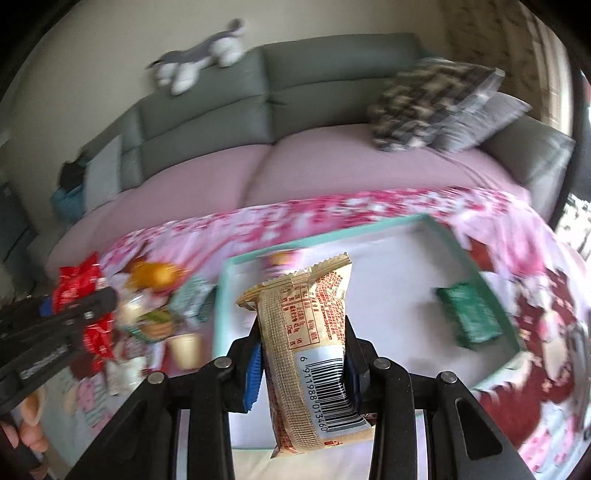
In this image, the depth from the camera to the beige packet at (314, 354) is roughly 8.3 centimetres.
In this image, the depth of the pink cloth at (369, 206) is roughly 36.0 centimetres.
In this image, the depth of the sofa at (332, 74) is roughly 72.8 centimetres.
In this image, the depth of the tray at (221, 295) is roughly 25.3 centimetres.
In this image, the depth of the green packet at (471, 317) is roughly 16.9 centimetres.
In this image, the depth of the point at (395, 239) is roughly 29.9 centimetres.
